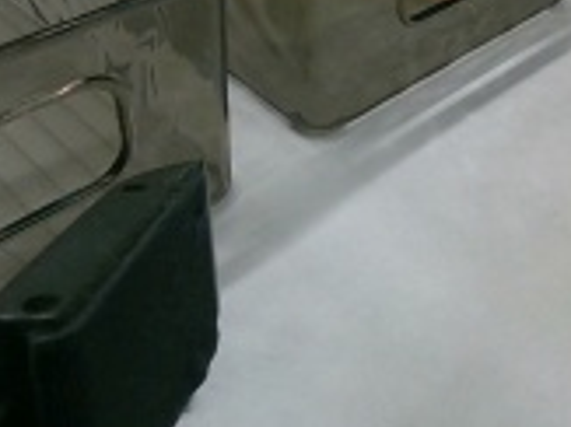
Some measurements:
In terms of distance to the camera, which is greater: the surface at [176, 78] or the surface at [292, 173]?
The surface at [292, 173]
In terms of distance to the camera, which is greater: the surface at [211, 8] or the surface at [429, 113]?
The surface at [429, 113]
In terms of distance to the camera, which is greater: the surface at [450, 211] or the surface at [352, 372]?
The surface at [450, 211]
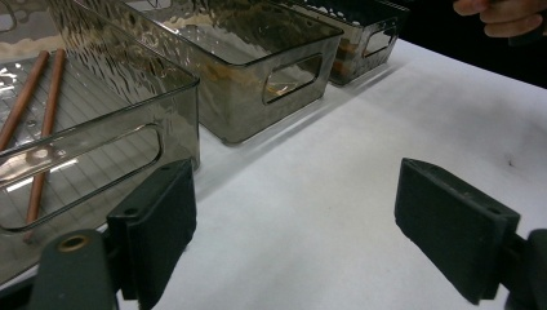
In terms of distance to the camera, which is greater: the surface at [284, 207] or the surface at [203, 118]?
The surface at [203, 118]
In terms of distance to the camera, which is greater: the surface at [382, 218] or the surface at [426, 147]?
The surface at [426, 147]
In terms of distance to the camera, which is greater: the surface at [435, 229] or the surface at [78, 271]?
The surface at [435, 229]
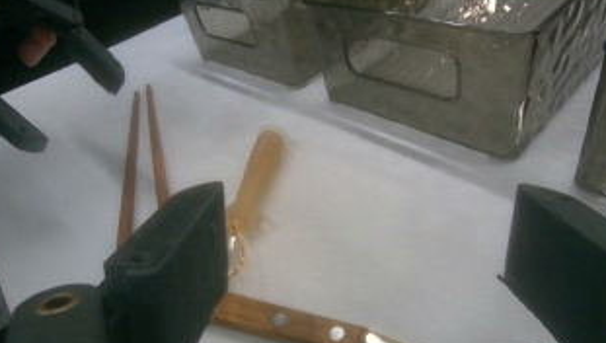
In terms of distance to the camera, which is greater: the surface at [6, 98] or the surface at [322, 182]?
The surface at [6, 98]
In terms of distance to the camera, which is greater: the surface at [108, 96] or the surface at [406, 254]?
The surface at [108, 96]
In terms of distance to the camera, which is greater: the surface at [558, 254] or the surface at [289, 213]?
The surface at [289, 213]
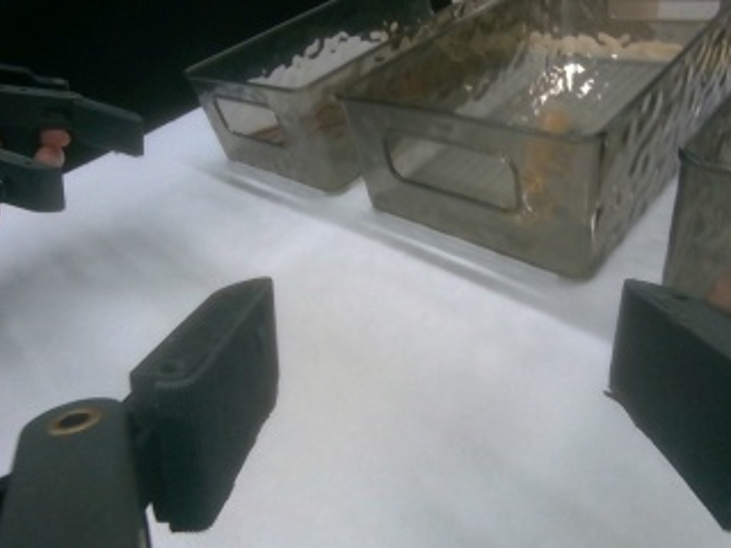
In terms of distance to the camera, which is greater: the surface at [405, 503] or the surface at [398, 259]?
The surface at [398, 259]
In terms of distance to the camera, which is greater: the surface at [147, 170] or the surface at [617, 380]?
The surface at [147, 170]
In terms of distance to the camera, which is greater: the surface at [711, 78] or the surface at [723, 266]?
The surface at [711, 78]
